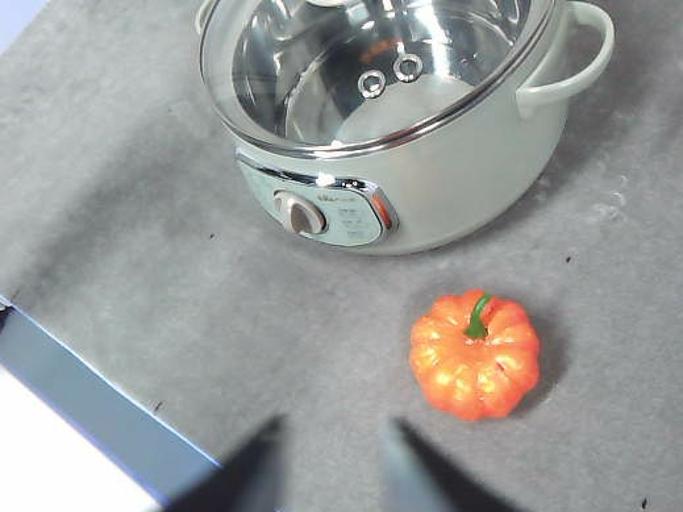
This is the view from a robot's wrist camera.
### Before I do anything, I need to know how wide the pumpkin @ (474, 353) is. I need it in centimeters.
7.6

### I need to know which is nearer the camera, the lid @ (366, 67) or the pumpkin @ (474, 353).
pumpkin

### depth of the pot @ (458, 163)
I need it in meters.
0.358

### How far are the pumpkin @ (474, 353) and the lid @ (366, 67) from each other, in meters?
0.292

